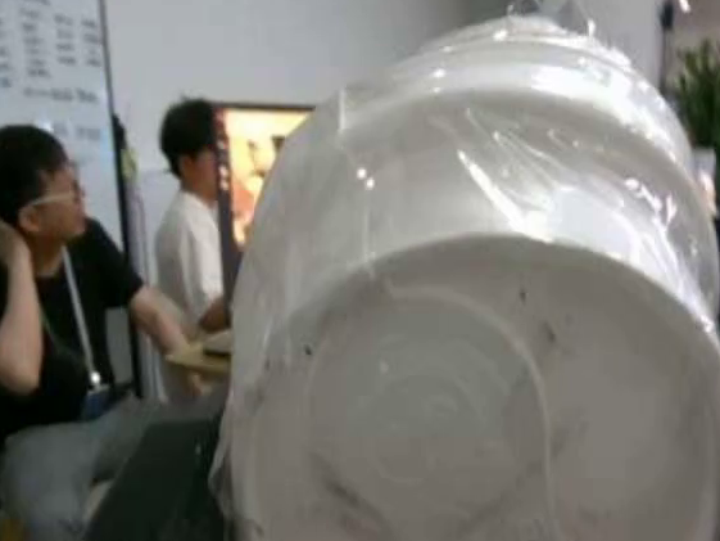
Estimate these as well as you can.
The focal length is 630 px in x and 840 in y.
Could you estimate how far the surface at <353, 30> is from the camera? 4216 millimeters
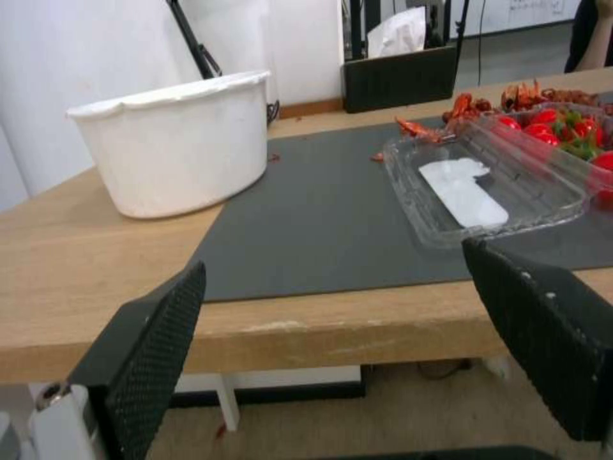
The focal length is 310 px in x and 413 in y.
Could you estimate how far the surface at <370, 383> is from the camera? 1082 millimeters
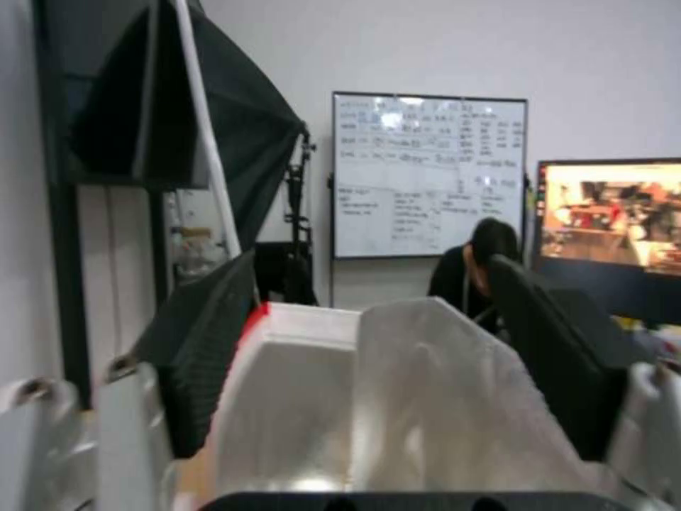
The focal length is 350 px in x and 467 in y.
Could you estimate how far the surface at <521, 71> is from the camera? 2456 millimeters
